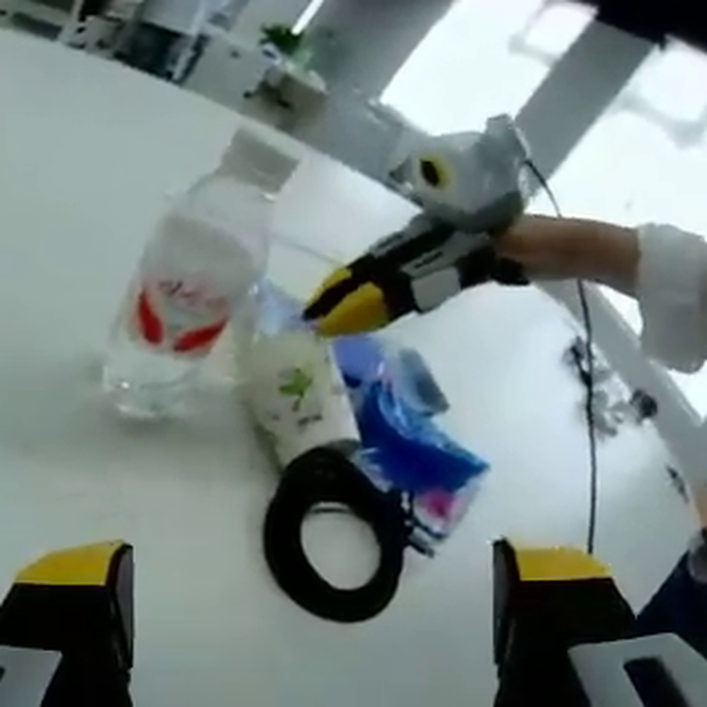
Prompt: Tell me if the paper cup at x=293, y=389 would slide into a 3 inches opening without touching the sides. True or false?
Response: true

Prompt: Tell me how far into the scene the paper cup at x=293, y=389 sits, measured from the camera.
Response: Close to 29.4 centimeters.

